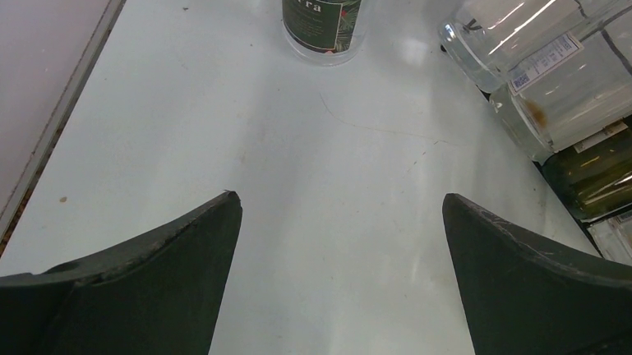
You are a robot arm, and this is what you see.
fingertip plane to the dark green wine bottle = 11.2 cm
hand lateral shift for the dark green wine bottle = 24.7 cm to the right
